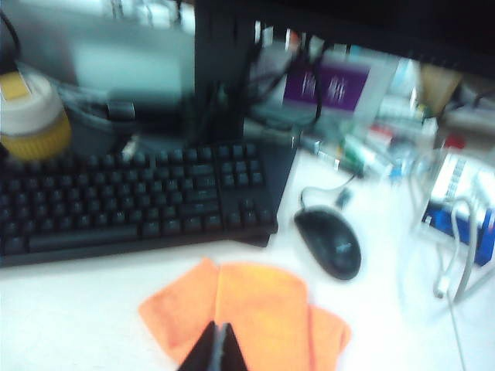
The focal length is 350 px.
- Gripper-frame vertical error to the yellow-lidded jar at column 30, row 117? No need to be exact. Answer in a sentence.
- The up/down offset of the yellow-lidded jar at column 30, row 117 from the tool axis, in the gripper frame, is 49 mm down.
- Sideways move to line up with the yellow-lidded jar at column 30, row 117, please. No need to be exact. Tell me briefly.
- Should be 255 mm left.
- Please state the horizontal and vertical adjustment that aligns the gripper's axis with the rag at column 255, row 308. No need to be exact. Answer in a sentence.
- To line the gripper up with the rag at column 255, row 308 in its own frame, it should move 9 mm right and 222 mm down.
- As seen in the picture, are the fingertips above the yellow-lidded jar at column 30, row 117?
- No.
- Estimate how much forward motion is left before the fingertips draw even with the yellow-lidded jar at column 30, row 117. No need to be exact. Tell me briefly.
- About 333 mm.
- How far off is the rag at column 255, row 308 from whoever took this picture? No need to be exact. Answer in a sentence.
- The rag at column 255, row 308 sits about 382 mm away.
